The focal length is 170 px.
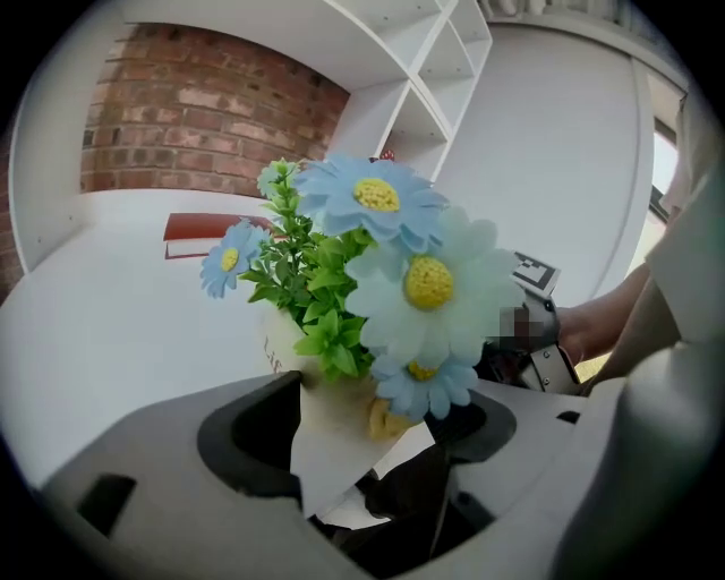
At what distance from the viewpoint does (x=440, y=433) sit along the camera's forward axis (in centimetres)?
6.6

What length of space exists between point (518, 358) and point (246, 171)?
720 mm

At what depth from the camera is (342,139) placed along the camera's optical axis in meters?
0.40

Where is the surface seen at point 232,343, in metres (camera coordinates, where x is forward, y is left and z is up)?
(0.150, 0.139, -0.058)

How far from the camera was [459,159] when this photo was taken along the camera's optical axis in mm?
682

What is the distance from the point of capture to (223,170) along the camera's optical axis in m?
0.36

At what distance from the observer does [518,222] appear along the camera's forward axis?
57.5 cm

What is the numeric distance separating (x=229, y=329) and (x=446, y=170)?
105.3 centimetres

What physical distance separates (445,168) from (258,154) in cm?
85.3

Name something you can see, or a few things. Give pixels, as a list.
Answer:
- blooms (425, 282)

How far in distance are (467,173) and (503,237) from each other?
360 millimetres

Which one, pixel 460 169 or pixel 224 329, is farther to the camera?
pixel 460 169

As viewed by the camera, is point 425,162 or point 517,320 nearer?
point 517,320

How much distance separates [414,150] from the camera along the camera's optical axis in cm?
52.6

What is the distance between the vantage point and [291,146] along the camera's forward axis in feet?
1.45

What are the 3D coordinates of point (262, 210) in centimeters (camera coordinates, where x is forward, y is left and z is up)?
(44.0, 30.3, 23.6)

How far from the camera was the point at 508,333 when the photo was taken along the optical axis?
11.9cm

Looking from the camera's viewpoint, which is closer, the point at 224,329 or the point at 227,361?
the point at 227,361
